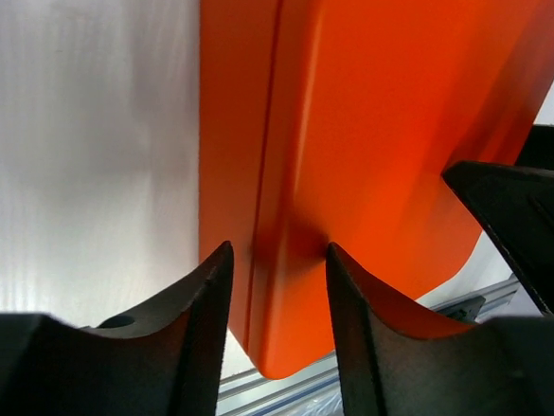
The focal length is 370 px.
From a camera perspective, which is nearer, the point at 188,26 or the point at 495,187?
the point at 188,26

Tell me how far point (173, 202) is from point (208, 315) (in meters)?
0.088

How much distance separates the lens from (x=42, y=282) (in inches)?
6.20

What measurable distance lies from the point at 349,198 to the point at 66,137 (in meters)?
0.105

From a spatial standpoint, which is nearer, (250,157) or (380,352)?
(380,352)

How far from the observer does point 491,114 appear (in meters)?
0.173

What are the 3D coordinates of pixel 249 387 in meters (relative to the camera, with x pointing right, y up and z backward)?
(-0.022, -0.146, -0.304)

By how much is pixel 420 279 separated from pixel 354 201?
11.0 cm

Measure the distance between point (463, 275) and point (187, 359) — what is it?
50.0 centimetres

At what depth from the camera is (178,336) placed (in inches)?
2.78

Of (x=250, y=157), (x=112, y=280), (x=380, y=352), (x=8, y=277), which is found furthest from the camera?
(x=112, y=280)

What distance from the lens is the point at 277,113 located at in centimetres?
10.9

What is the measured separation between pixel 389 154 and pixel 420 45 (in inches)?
1.52

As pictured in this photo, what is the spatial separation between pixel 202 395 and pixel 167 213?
0.329ft

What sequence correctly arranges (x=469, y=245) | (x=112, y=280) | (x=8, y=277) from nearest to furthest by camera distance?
1. (x=8, y=277)
2. (x=112, y=280)
3. (x=469, y=245)

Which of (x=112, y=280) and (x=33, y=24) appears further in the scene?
(x=112, y=280)

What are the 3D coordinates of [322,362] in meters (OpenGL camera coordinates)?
(0.045, -0.152, -0.365)

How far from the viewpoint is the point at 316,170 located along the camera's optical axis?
0.387 ft

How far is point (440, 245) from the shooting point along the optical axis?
21.5cm

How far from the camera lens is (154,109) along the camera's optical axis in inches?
5.83

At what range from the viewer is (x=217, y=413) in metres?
0.296

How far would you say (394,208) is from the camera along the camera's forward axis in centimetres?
16.0

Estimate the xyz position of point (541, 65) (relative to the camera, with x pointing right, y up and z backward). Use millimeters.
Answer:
(132, 71, -179)
